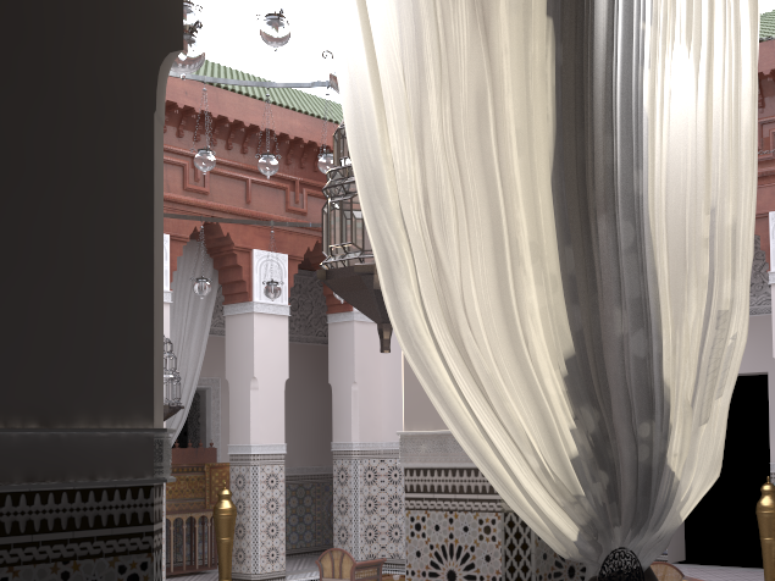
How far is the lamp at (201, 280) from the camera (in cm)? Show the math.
Edges: (201, 224), (201, 297)
Real span ≈ 32.4 cm
Span in pixels = 297 - 224 = 73 px
Focal length ≈ 1080 px
Depth = focal length × real span / span in pixels = 1080 × 32.4 / 73 = 479.3 cm
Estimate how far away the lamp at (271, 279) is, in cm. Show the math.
Edges: (271, 225), (275, 300)
Real span ≈ 34.0 cm
Span in pixels = √((275 - 271)² + (300 - 225)²) = 75 px
Depth = focal length × real span / span in pixels = 1080 × 34.0 / 75 = 489.6 cm
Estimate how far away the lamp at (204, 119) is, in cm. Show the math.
Edges: (203, 86), (206, 175)
Real span ≈ 33.5 cm
Span in pixels = √((206 - 203)² + (175 - 86)²) = 89 px
Depth = focal length × real span / span in pixels = 1080 × 33.5 / 89 = 406.5 cm
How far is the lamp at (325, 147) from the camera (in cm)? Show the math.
Edges: (329, 84), (326, 177)
Real span ≈ 35.3 cm
Span in pixels = √((329 - 326)² + (177 - 84)²) = 93 px
Depth = focal length × real span / span in pixels = 1080 × 35.3 / 93 = 409.9 cm
